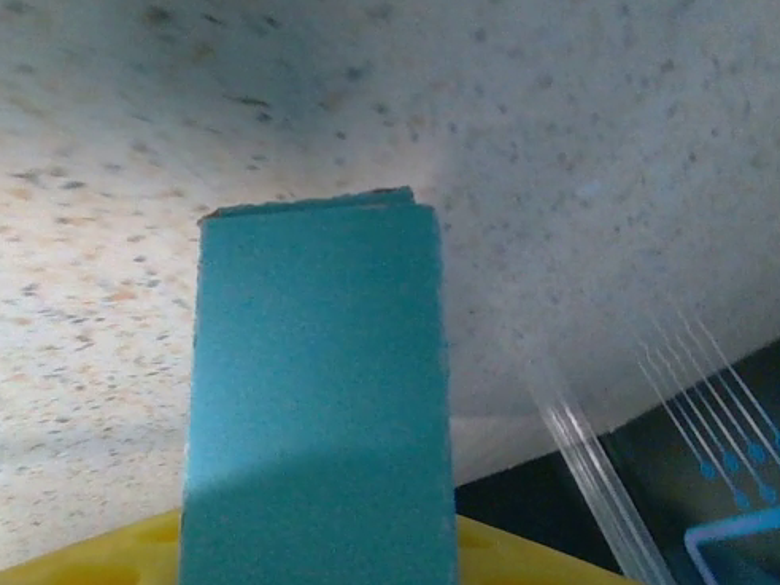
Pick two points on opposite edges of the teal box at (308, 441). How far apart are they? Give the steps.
Physical size ≈ 2.7 cm
Opposite edges: (189, 441), (448, 441)
Size in the image = 448 - 189 = 259 px
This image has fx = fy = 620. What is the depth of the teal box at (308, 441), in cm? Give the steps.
Distance = focal length × physical size / size in the image = 620 × 2.7 / 259 = 6.5 cm
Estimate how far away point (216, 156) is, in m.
0.102
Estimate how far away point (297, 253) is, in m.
0.069
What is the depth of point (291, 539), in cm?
6.3
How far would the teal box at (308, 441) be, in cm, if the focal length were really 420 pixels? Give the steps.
Distance = focal length × physical size / size in the image = 420 × 2.7 / 259 = 4.4 cm
